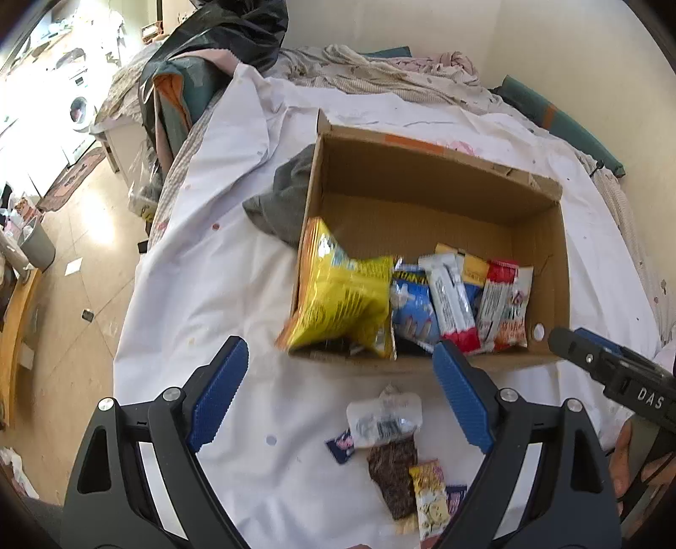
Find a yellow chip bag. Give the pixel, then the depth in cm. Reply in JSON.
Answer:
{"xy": [342, 295], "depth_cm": 15.6}

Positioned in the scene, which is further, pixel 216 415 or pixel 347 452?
pixel 347 452

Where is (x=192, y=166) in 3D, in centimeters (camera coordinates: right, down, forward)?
(-23.9, -17.1, 35.1)

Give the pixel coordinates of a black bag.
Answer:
(237, 33)

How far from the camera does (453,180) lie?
23.8 cm

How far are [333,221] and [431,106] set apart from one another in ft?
2.32

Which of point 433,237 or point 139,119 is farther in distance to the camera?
point 139,119

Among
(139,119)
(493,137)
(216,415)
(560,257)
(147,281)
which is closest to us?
(216,415)

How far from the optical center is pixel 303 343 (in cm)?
15.7

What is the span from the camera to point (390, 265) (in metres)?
0.19

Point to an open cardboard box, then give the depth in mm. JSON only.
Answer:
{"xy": [435, 186], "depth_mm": 255}

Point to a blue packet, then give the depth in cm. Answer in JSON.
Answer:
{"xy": [412, 310], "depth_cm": 21.5}

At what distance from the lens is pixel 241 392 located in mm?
215

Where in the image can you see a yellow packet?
(429, 494)

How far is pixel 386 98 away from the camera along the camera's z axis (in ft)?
2.23

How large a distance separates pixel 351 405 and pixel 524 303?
0.23 metres

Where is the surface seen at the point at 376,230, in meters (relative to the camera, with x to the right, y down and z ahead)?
(0.043, -0.047, 0.295)

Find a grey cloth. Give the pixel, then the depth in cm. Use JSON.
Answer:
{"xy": [283, 202], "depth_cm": 32.1}

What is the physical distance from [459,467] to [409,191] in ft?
1.01

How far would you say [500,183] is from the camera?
224mm

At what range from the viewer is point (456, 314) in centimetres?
21.6

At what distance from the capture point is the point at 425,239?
0.977 ft

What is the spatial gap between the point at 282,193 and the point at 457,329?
0.27 metres
